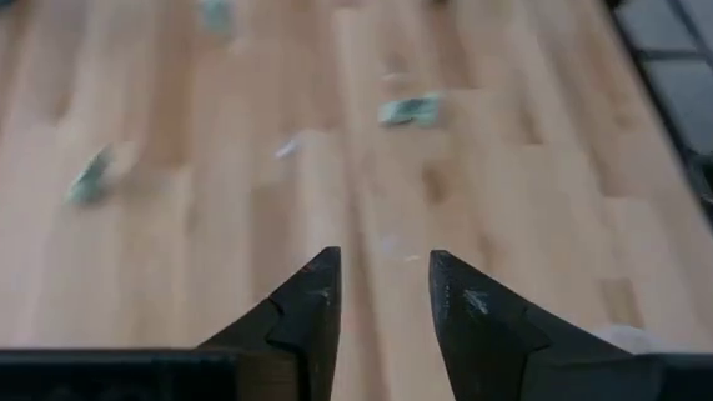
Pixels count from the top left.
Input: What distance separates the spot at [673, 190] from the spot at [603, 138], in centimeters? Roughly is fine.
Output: 8cm
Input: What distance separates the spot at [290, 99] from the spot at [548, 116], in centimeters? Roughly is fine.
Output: 25cm
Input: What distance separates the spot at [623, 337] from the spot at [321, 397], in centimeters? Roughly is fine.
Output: 32cm
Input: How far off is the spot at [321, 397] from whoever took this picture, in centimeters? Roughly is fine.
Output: 8cm
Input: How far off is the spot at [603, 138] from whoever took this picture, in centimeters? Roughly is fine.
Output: 39cm
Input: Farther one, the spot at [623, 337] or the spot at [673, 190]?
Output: the spot at [673, 190]
